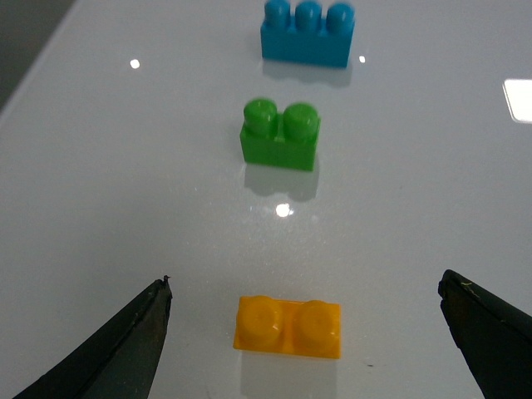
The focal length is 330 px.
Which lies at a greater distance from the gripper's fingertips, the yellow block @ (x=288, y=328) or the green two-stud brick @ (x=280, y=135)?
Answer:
the green two-stud brick
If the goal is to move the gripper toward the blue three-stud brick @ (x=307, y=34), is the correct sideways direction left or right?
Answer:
right
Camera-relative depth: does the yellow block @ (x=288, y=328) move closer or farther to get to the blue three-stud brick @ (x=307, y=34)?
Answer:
farther
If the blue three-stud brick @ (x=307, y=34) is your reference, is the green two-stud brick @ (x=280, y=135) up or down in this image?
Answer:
down
